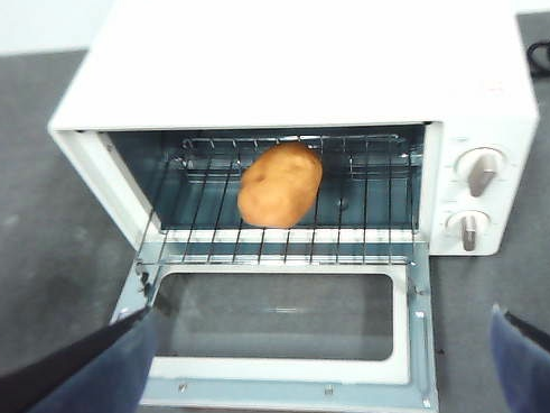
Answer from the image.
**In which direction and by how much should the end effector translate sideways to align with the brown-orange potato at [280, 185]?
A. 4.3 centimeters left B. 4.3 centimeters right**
A

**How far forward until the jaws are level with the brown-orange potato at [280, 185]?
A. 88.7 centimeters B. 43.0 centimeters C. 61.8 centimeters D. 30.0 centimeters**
D

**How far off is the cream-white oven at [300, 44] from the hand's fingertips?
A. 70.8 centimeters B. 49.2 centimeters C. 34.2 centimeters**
C

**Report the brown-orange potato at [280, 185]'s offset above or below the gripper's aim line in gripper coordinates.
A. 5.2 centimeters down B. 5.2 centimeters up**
A

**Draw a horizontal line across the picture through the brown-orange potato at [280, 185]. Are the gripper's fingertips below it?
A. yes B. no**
A

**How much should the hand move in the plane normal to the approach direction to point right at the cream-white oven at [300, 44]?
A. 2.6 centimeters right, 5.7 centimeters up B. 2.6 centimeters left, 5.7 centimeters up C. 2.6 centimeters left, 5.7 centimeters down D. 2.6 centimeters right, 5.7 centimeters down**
B

